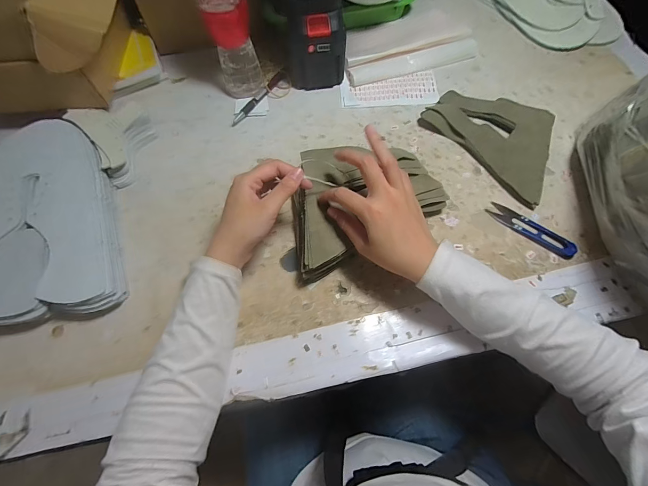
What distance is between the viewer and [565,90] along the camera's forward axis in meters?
0.483

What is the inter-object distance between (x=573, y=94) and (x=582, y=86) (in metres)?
0.024

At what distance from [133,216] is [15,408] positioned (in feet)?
0.766

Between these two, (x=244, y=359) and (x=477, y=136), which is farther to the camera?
(x=477, y=136)

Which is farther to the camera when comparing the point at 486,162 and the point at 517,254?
the point at 486,162

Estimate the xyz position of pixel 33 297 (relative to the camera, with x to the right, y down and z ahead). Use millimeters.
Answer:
(-307, 57, 343)

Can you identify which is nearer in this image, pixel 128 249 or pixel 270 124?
pixel 128 249

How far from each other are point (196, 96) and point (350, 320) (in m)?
0.419

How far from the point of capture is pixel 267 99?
493 millimetres

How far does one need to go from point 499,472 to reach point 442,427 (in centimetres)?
8.5

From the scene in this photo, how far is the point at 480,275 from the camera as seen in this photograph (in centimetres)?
30.5

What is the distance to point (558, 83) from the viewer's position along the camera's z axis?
1.619 ft

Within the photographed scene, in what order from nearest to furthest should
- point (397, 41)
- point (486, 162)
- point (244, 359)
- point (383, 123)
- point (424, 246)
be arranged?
1. point (424, 246)
2. point (244, 359)
3. point (486, 162)
4. point (383, 123)
5. point (397, 41)

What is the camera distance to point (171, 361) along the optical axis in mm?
285

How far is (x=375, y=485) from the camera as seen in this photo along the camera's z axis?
1.033ft

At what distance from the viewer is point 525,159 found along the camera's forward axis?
1.382ft

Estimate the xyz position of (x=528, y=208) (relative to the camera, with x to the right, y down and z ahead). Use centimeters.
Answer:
(25.5, -4.3, 40.3)

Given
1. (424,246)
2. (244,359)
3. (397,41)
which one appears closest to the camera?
(424,246)

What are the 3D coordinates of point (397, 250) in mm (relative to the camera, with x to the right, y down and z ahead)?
(69, 7, 305)

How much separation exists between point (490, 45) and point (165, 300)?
618 millimetres

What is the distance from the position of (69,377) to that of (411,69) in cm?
60.5

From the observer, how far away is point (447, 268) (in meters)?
0.302

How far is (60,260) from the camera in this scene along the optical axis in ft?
1.176
